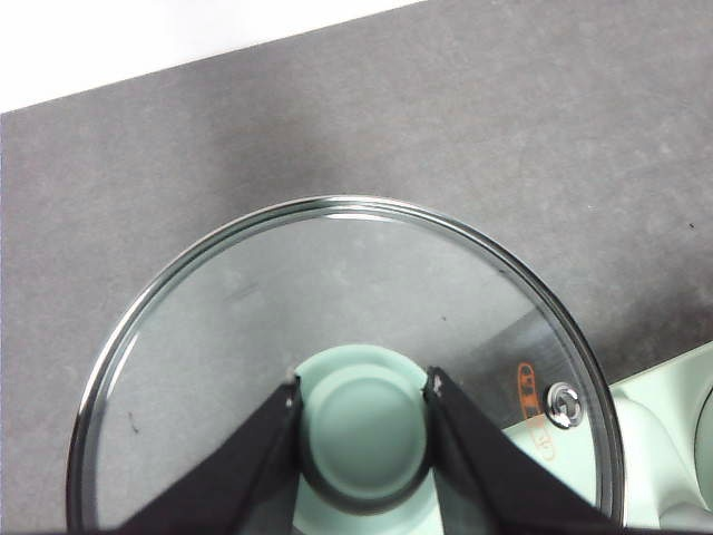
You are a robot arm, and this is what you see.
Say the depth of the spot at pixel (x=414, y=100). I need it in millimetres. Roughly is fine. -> around 448 millimeters
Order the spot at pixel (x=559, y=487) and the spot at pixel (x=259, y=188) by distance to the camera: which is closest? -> the spot at pixel (x=559, y=487)
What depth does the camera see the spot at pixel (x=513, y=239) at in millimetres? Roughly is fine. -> around 405 millimeters
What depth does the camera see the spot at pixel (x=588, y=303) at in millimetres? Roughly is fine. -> around 390 millimeters
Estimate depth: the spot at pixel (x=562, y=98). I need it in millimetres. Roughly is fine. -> around 455 millimeters
